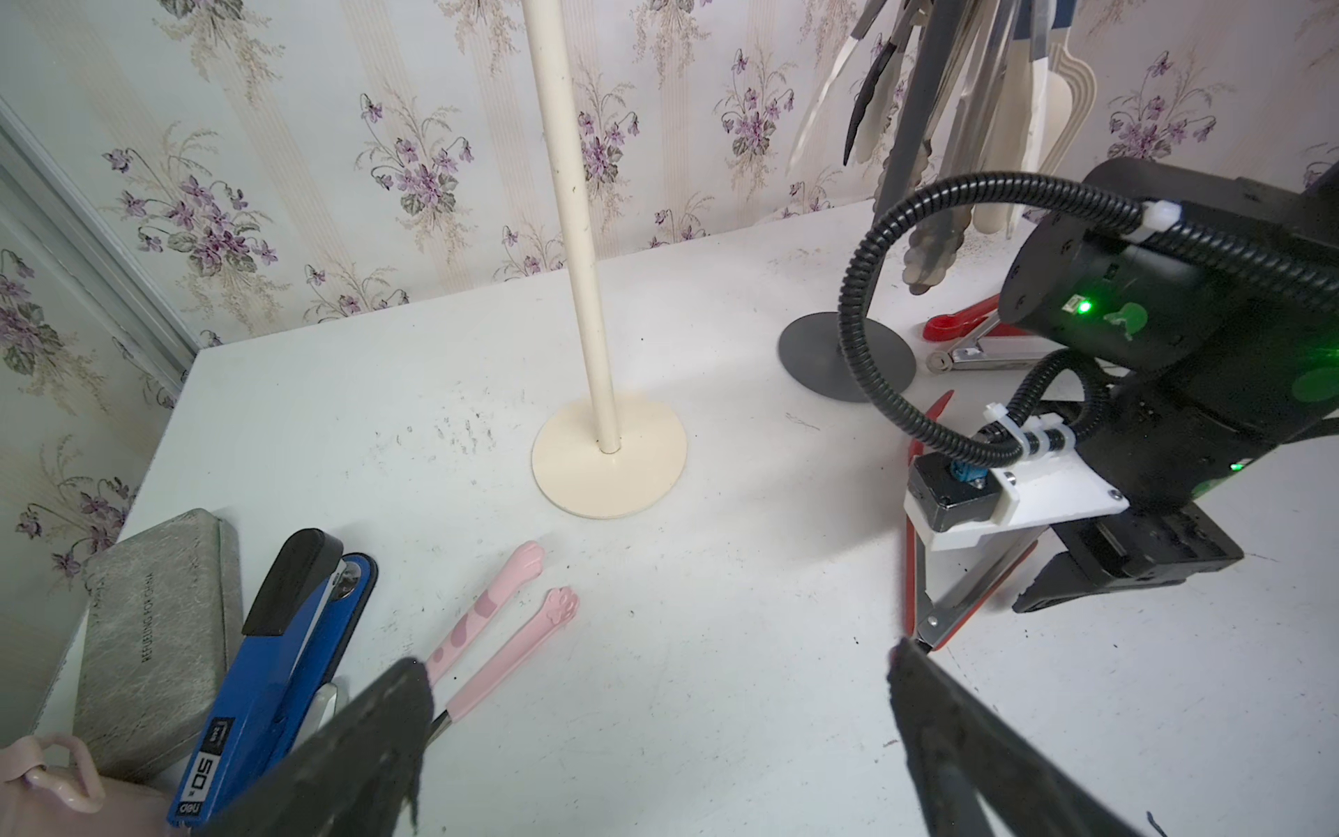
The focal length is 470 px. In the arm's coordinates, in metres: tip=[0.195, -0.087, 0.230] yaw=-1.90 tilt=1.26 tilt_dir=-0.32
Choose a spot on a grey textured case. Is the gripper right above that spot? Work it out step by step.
Grey textured case: pixel (164, 608)
Going straight down, the gripper lands at: (675, 830)
Offset right in the image ≈ -0.328 m
Offset up in the image ≈ 0.103 m
Image right, in the arm's axes = (cos(yaw), sin(yaw)) = (cos(-1.90), sin(-1.90)) = (-0.323, -0.946)
Image up, in the arm's axes = (-sin(yaw), cos(yaw)) = (0.946, -0.323)
Move = offset right × image right + offset up × image up = -0.328 × (-0.323, -0.946) + 0.103 × (0.946, -0.323) = (0.203, 0.277) m
Target = tip + move = (0.195, -0.087) + (0.203, 0.277) = (0.398, 0.190) m
Length of the move = √(0.203² + 0.277²) = 0.343 m
Lined up (within 0.02 m)? 0.343 ≥ 0.02, so no
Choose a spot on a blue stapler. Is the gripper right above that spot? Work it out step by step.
Blue stapler: pixel (318, 582)
Going straight down, the gripper lands at: (675, 830)
Offset right in the image ≈ -0.228 m
Offset up in the image ≈ 0.114 m
Image right, in the arm's axes = (cos(yaw), sin(yaw)) = (cos(-1.90), sin(-1.90)) = (-0.323, -0.946)
Image up, in the arm's axes = (-sin(yaw), cos(yaw)) = (0.946, -0.323)
Move = offset right × image right + offset up × image up = -0.228 × (-0.323, -0.946) + 0.114 × (0.946, -0.323) = (0.181, 0.179) m
Target = tip + move = (0.195, -0.087) + (0.181, 0.179) = (0.376, 0.092) m
Length of the move = √(0.181² + 0.179²) = 0.255 m
Lined up (within 0.02 m)? 0.255 ≥ 0.02, so no
